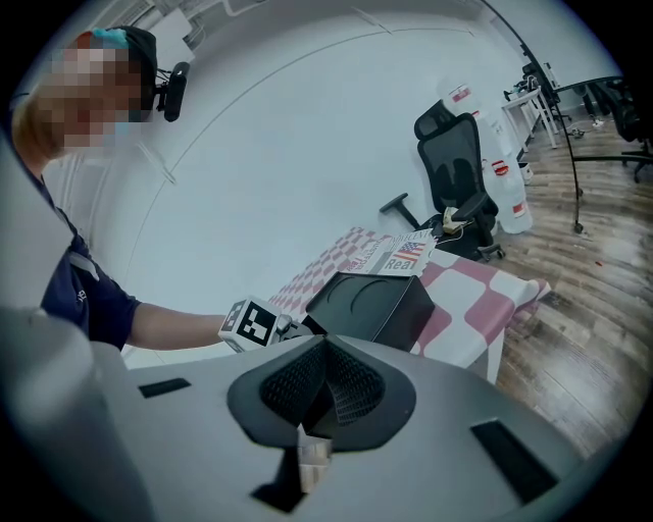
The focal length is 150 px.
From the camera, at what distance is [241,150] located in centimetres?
88.1

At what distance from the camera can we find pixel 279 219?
1026 mm

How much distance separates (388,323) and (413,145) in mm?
1369

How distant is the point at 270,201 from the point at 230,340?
38.87 inches

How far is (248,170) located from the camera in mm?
923

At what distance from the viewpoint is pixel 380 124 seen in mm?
896

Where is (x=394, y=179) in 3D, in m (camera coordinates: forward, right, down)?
(1.010, 0.494, -0.579)

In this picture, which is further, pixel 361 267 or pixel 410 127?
pixel 410 127

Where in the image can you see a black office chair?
(460,153)

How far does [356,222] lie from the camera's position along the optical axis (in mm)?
1071

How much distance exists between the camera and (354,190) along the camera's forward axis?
1013 mm

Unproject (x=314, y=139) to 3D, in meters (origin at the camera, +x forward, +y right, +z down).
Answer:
(0.904, -0.085, -0.824)

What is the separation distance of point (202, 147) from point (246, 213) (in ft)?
2.254

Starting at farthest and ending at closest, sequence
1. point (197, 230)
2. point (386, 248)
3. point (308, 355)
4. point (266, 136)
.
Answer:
point (197, 230), point (266, 136), point (386, 248), point (308, 355)

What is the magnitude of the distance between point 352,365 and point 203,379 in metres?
0.075

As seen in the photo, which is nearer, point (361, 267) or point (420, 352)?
point (420, 352)

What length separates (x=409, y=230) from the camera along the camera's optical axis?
1.115 meters

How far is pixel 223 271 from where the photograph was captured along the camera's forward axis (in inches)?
42.81
